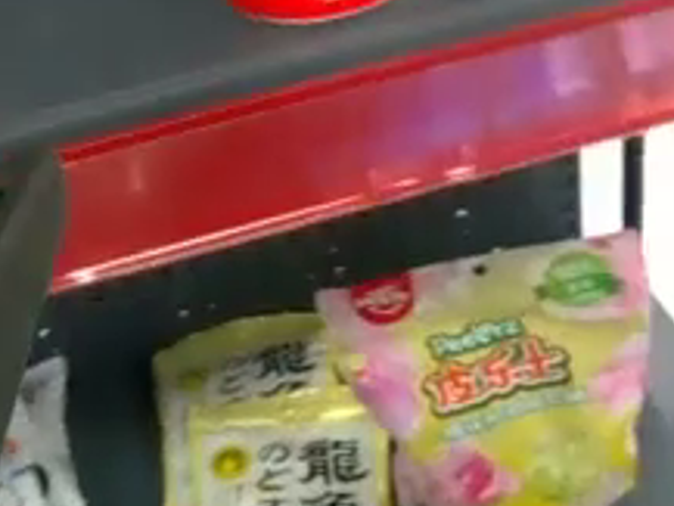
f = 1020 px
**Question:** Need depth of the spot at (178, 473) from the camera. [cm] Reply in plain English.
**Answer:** Maybe 63.8 cm.

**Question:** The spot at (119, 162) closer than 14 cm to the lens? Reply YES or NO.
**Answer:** NO

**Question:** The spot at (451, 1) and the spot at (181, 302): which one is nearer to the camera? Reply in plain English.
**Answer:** I'd say the spot at (451, 1).

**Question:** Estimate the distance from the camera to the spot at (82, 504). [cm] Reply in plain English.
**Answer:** Somewhere near 62.4 cm.

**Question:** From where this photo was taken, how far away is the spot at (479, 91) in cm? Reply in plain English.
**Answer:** It's about 28.7 cm away.

